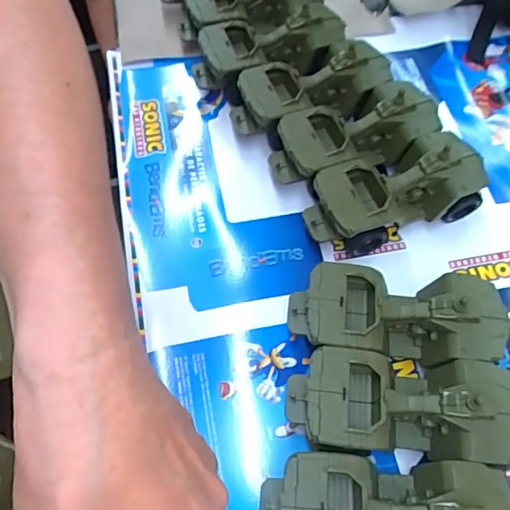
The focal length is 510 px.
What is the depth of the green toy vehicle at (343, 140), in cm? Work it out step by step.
Edge pixels: (269, 161), (435, 109)
Physical span ≈ 19.4 cm
Span in the image = sqrt((435 - 269)^2 + (161 - 109)^2) = 174 px
Distance from the camera = focal length * physical span / span in the image = 510 * 19.4 / 174 = 56.9 cm
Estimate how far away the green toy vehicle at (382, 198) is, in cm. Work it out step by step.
Edge pixels: (305, 224), (482, 164)
Physical span ≈ 19.6 cm
Span in the image = sqrt((482 - 305)^2 + (224 - 164)^2) = 187 px
Distance from the camera = focal length * physical span / span in the image = 510 * 19.6 / 187 = 53.5 cm
